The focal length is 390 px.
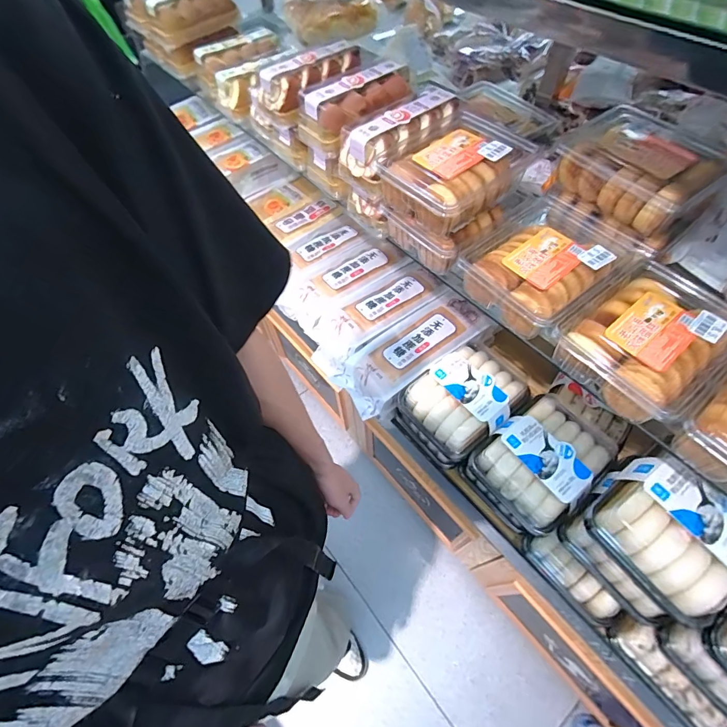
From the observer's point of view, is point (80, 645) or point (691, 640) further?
point (691, 640)

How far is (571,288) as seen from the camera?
0.481m

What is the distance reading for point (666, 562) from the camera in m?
0.453

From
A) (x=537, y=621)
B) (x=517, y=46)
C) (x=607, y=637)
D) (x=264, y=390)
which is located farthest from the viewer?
(x=537, y=621)

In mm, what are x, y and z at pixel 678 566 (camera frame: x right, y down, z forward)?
(361, 232, 449)

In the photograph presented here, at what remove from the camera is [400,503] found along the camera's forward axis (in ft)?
4.053

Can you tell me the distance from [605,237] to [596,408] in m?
0.342

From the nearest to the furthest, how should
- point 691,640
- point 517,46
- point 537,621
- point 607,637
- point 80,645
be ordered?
1. point 80,645
2. point 691,640
3. point 607,637
4. point 517,46
5. point 537,621

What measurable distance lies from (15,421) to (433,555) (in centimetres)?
118.6

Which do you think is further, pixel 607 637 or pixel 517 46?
pixel 517 46

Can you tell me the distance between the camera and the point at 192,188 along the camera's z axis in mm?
246

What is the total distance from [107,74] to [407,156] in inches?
15.93

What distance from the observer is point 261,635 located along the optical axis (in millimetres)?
367

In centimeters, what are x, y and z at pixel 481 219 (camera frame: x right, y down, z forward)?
(16.5, -20.1, 54.8)

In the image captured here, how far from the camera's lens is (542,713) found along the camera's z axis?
36.85 inches

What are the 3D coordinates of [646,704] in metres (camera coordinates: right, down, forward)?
(0.445, 0.537, 0.616)

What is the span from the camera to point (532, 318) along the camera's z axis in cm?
46.2

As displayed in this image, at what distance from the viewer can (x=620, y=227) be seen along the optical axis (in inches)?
20.42

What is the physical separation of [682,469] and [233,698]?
1.875 ft

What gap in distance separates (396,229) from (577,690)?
3.522ft

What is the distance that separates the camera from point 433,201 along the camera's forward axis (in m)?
0.476

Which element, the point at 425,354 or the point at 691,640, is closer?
the point at 691,640

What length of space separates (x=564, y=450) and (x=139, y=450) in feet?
1.916
